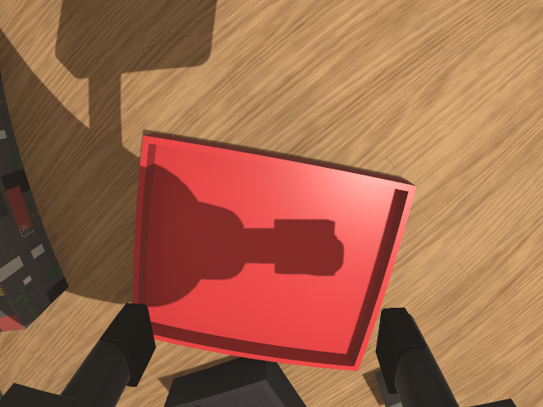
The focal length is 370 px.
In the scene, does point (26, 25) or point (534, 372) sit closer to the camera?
point (26, 25)

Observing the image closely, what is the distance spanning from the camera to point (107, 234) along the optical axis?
199 millimetres

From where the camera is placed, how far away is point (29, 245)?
7.14 inches

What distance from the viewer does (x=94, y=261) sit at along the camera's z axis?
204mm

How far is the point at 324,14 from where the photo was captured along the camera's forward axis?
0.543 feet

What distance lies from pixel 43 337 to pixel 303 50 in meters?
0.255

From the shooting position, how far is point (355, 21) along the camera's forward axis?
0.166 meters

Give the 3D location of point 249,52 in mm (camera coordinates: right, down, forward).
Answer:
(-12, -74, 172)

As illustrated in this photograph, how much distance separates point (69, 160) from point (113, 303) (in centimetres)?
9.0

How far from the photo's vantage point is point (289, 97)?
17.7 centimetres

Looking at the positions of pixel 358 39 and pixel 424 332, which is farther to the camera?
pixel 424 332

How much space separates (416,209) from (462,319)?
8.6 centimetres

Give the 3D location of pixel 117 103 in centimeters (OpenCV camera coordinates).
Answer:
(-8.2, -5.3, 18.0)

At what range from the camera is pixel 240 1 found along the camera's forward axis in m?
0.165

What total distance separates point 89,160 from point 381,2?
6.90 inches

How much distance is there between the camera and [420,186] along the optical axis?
187 millimetres
